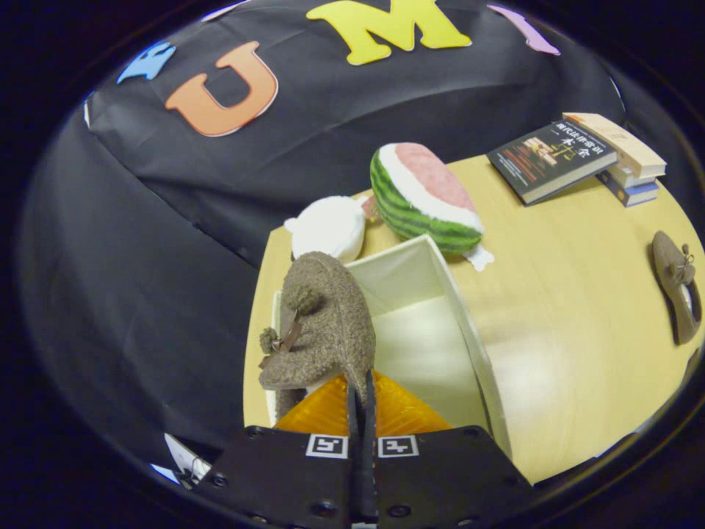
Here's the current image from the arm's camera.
Is it pixel (537,249) or pixel (261,388) that's farther from the camera?
Answer: Pixel (261,388).
Between pixel (227,296) and pixel (476,387), which is at greater depth?
Answer: Pixel (227,296).
What is the distance between pixel (227,296) and pixel (537,249), measured point to point?
Answer: 96.0 centimeters.
For this image, determine the depth of pixel (396,141).
Answer: 56.4 centimeters.
Work out how far pixel (441,295) is from the camera's viewpoint.
Answer: 34.2 centimeters.
How far does the camera sit from pixel (407,433)?
Answer: 6.8 centimeters.
Please estimate how far pixel (441,295) lies from pixel (261,388).
Answer: 40.7 centimeters.
